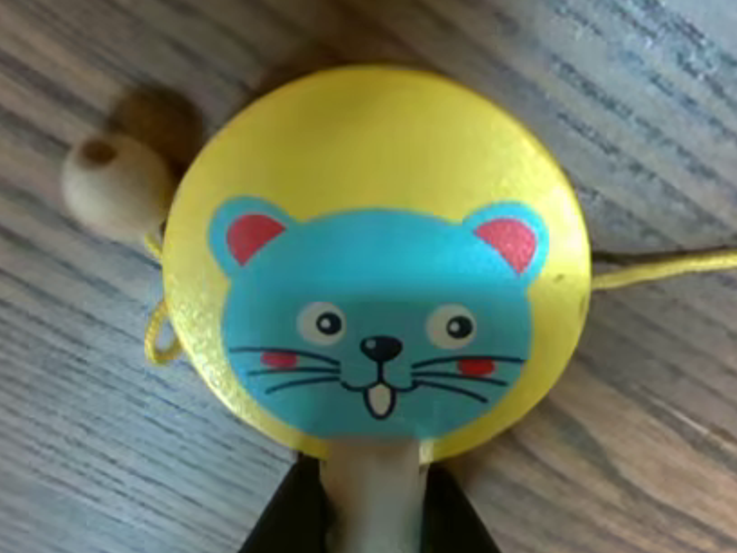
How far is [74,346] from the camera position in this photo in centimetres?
8.7

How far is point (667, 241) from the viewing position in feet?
0.241

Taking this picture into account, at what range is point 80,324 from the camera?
8.5 centimetres

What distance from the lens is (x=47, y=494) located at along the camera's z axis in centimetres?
10.2

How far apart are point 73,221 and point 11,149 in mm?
11

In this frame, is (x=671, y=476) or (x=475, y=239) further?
(x=671, y=476)

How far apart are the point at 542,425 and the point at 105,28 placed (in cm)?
7.9

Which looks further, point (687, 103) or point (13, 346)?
point (13, 346)

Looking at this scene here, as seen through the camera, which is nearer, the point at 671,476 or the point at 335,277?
the point at 335,277

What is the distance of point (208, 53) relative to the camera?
0.219ft

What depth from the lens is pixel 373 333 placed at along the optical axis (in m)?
0.066

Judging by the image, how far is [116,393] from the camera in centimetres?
9.0

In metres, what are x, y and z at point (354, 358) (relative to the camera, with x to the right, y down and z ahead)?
(-0.002, 0.010, 0.068)

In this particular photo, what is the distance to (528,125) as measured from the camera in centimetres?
6.8

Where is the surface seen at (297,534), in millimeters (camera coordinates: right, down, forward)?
(-8, 30, 69)

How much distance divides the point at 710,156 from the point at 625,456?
0.048 metres

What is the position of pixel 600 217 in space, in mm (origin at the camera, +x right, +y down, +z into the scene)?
(29, -7, 73)

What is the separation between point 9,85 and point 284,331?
0.143 ft

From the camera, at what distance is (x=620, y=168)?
2.75 inches

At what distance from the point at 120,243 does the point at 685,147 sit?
0.072 m

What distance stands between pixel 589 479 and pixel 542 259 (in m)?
0.049
